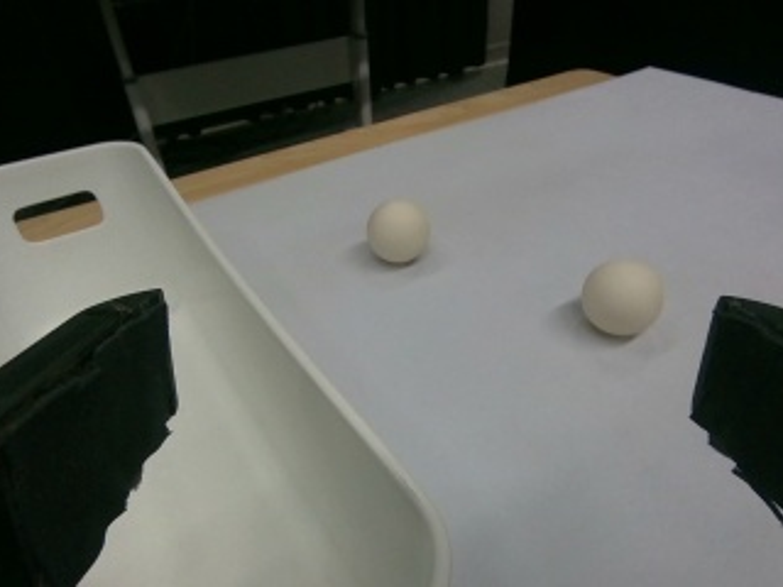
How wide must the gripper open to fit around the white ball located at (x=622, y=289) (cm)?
about 3.9 cm

